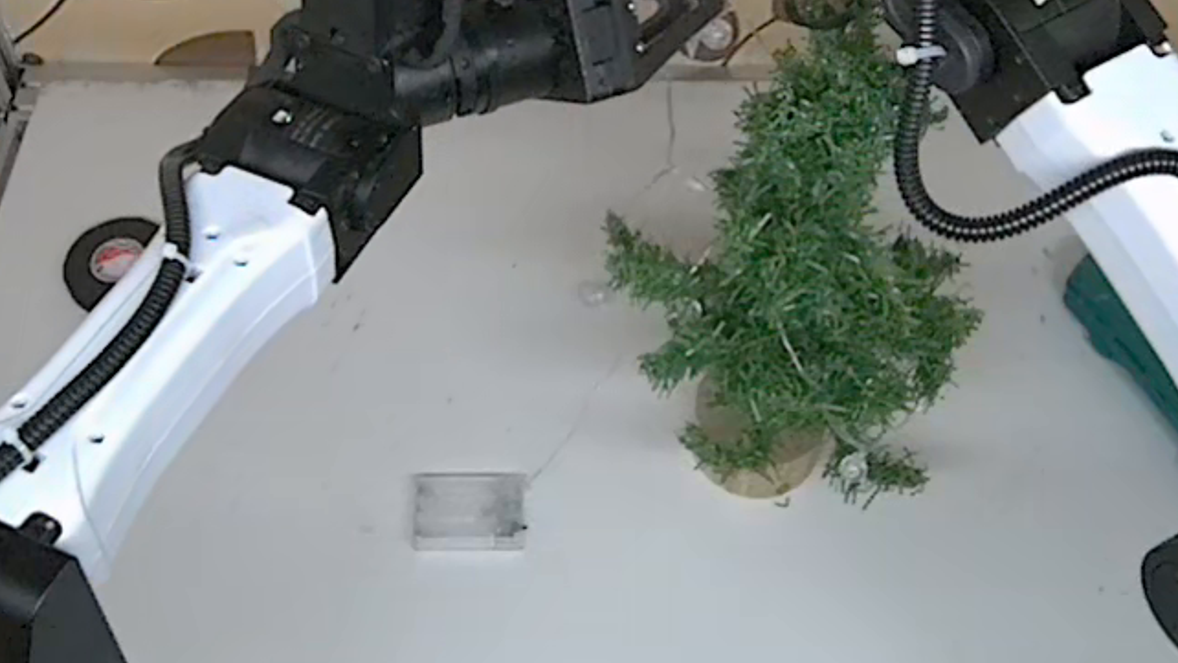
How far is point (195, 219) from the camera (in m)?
0.555
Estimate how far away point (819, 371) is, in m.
0.784
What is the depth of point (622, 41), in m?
0.669
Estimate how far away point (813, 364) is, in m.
0.784
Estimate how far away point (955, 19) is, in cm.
54.2
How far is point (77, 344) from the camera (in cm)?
51.1
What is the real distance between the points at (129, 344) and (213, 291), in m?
0.044
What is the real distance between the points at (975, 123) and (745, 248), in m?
0.199
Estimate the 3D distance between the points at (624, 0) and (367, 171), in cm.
16.3
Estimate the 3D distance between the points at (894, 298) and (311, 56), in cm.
36.1
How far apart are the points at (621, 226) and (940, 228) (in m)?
0.399
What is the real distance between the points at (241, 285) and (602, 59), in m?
0.214
